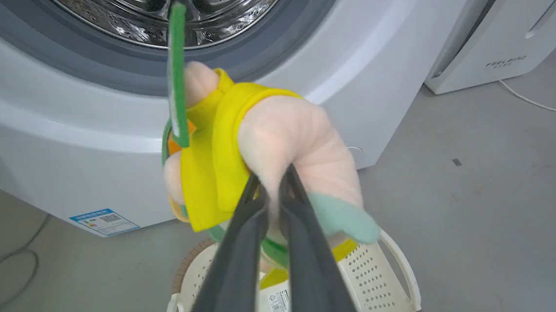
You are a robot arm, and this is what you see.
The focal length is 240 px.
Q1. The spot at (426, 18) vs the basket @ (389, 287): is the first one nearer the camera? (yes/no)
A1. Yes.

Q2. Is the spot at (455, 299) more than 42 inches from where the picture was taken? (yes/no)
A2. No.

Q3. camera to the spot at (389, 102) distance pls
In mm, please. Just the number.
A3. 379

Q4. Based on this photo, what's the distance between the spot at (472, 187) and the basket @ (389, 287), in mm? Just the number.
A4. 386

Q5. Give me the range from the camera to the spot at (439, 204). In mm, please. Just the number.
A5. 536

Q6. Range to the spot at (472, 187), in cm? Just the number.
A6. 55.8

